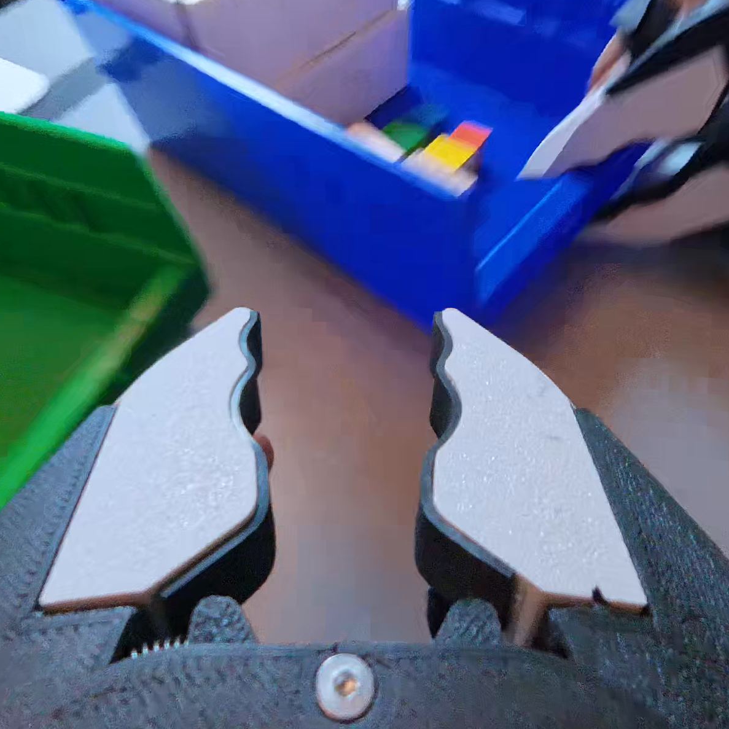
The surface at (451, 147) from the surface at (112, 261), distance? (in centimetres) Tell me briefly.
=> The surface at (451, 147) and the surface at (112, 261) sit about 19.6 centimetres from each other.
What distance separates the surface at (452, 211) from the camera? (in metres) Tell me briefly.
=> From where the picture was taken, the surface at (452, 211) is about 0.168 metres away.
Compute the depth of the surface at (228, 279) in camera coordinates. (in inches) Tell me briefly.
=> The estimated depth of the surface at (228, 279) from the camera is 10.9 inches.
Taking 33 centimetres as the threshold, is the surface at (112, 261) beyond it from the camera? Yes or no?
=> No.
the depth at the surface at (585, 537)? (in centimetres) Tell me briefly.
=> The z-distance from the camera to the surface at (585, 537) is 7.1 centimetres.
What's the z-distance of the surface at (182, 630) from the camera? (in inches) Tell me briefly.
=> The surface at (182, 630) lies at roughly 2.6 inches from the camera.
